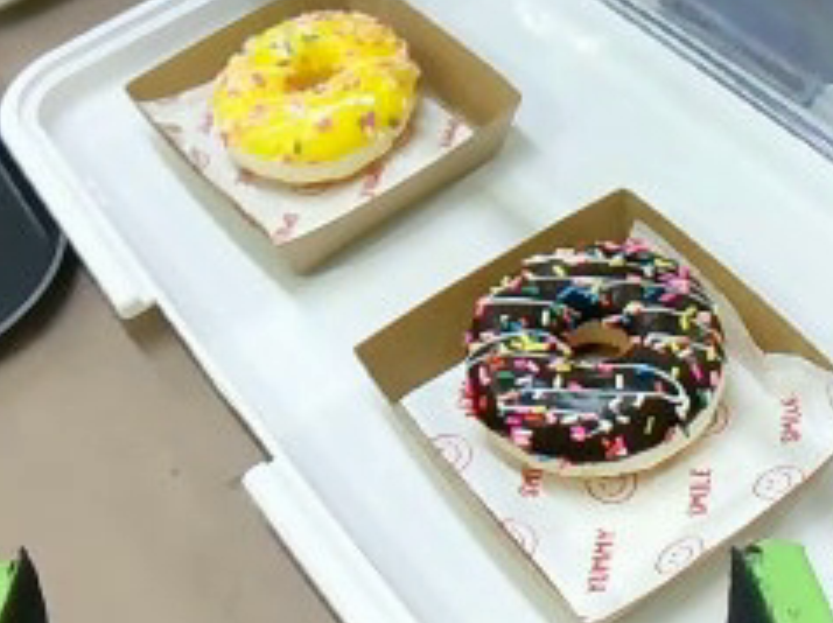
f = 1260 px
Suppose the sprinkled chocolate donut seen at (593,348) gets bumped rightward in the photo. Does that move it toward the centre?
No
When the yellow donut seen at (313,99) is pulled away from the sprinkled chocolate donut seen at (593,348), which side of the yellow donut seen at (313,99) goes last, right or left?
Right
